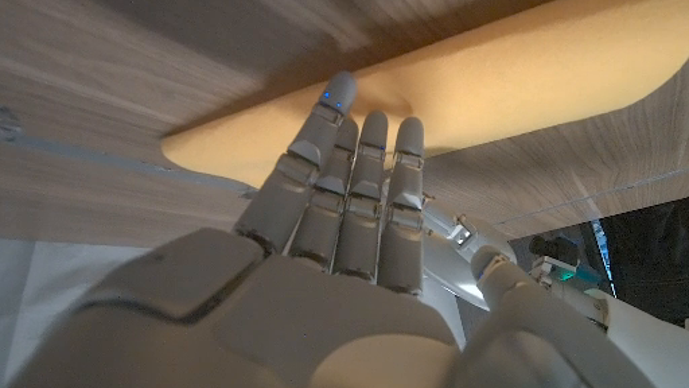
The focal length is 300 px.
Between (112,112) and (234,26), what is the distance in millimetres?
105

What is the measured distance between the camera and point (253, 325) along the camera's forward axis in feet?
0.19

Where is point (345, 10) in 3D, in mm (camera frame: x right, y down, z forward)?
(1, -79, 144)

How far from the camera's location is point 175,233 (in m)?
0.42

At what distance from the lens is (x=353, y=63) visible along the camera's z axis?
173mm

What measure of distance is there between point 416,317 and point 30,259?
1.615ft

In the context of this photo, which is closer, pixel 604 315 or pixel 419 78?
pixel 419 78

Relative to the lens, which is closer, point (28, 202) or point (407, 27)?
point (407, 27)

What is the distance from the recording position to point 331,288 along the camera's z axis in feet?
0.23

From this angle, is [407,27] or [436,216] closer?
[407,27]

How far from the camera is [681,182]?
1.389 feet

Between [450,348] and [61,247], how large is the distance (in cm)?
50.0

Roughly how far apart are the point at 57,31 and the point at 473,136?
0.661 ft

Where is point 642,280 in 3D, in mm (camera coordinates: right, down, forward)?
(1066, 286, 946)

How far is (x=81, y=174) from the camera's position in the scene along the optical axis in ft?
0.86

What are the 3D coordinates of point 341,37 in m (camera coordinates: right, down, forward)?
(-0.001, -0.074, 0.156)

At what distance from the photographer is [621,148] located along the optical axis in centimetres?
29.6

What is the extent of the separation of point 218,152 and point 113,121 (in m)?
0.06

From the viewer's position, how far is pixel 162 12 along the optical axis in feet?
0.47

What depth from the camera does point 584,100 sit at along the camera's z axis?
131 millimetres

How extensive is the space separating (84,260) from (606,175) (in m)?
0.69

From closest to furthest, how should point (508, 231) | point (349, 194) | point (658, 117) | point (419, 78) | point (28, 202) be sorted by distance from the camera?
point (349, 194)
point (419, 78)
point (658, 117)
point (28, 202)
point (508, 231)

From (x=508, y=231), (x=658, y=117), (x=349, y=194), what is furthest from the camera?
(x=508, y=231)
